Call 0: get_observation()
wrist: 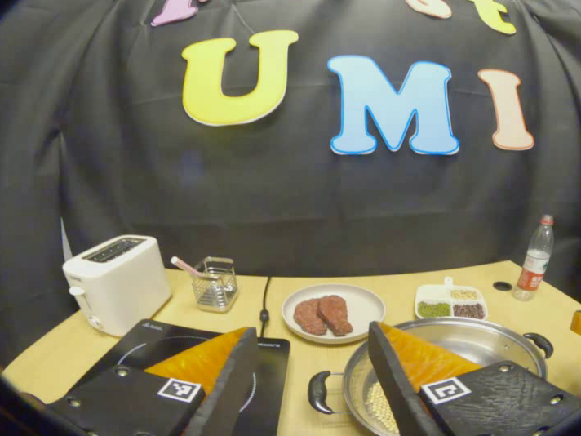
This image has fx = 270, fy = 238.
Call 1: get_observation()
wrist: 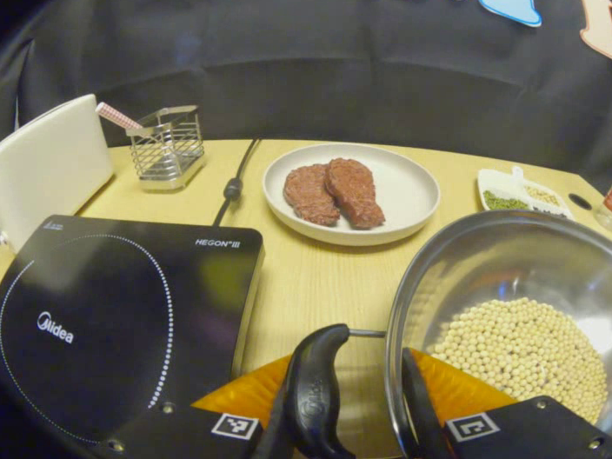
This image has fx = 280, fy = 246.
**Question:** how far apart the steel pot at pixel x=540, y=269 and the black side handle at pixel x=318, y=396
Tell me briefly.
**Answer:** Looks like 242 millimeters.

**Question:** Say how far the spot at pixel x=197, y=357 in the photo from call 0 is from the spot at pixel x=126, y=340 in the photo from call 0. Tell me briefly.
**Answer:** 383 millimeters or so.

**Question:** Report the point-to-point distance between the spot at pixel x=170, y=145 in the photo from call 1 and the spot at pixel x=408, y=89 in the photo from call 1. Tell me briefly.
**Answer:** Somewhere around 428 millimeters.

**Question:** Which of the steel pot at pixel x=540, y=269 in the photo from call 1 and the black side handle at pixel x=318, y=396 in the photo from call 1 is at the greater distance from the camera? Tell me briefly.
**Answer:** Probably the steel pot.

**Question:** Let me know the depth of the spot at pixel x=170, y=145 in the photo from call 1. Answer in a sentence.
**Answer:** It's about 341 millimeters away.

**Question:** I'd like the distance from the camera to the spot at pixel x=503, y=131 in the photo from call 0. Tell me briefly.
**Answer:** Around 595 millimeters.

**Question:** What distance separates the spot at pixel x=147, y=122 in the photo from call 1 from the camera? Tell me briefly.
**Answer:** 352 millimeters or so.

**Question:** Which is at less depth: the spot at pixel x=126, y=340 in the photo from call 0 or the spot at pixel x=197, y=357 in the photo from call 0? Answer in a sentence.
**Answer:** The spot at pixel x=197, y=357 in the photo from call 0 is closer to the camera.

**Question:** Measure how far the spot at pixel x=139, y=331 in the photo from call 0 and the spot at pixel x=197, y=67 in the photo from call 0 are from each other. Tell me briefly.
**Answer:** Approximately 769 millimeters.

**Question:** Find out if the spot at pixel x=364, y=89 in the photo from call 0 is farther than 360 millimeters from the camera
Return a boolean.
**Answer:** true

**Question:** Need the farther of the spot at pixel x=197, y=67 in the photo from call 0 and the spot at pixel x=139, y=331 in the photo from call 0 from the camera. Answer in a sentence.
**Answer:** The spot at pixel x=197, y=67 in the photo from call 0 is further.

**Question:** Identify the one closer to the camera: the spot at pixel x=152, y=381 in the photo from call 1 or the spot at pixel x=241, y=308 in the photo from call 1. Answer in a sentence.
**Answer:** That would be the spot at pixel x=152, y=381 in the photo from call 1.

